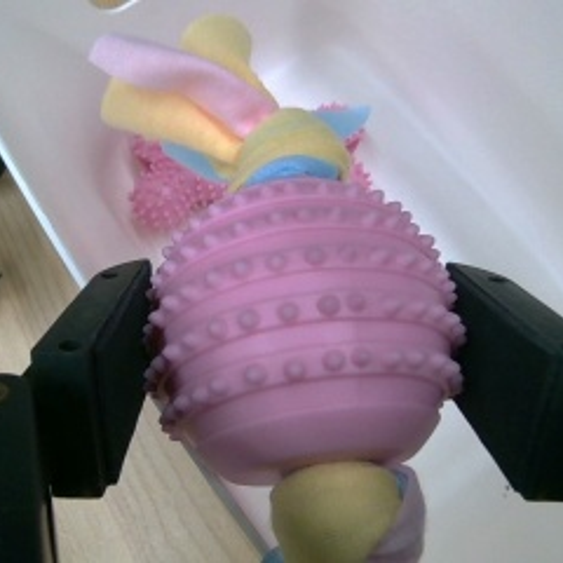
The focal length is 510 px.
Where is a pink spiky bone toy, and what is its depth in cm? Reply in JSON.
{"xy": [306, 329], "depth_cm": 7.3}
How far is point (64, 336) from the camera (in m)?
0.07
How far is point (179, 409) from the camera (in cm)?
7.9
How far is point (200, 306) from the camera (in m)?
0.08
